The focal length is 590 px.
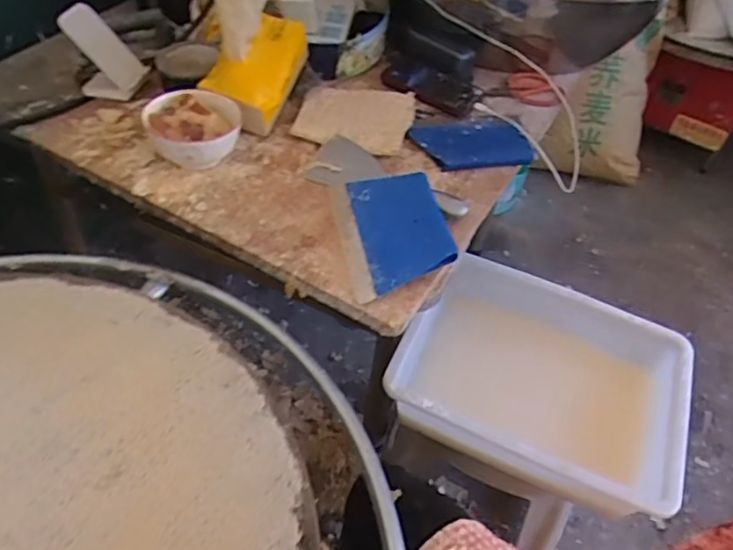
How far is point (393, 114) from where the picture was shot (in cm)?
89.2

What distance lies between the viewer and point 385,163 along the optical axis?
81.5cm

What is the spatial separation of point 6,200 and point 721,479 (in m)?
1.475

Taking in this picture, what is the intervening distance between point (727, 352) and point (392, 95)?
0.972 metres

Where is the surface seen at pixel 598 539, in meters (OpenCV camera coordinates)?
(0.409, 0.466, 1.038)

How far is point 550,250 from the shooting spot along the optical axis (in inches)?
61.00

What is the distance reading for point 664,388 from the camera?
757mm

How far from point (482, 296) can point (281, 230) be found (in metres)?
0.344

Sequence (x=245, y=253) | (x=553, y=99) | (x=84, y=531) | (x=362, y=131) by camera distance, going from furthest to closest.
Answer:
(x=553, y=99), (x=362, y=131), (x=245, y=253), (x=84, y=531)

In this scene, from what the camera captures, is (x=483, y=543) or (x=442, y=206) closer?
(x=483, y=543)

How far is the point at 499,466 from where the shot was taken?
75.9 cm

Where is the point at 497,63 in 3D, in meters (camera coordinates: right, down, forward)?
(0.222, -0.360, 1.006)

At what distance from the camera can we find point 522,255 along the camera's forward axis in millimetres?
1546

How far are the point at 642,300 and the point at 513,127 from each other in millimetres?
783

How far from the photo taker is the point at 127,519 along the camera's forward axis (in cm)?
44.3

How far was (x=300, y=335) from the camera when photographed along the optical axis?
1.290 meters

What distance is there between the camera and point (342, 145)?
82.5cm

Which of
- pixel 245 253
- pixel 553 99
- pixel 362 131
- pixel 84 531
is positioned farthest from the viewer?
pixel 553 99

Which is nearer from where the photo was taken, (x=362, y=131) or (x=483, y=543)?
(x=483, y=543)

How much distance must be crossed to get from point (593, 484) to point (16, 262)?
703 millimetres

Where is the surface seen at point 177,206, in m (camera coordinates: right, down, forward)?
(-0.229, -0.084, 0.717)

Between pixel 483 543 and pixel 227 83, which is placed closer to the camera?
pixel 483 543

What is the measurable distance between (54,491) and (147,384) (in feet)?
0.358
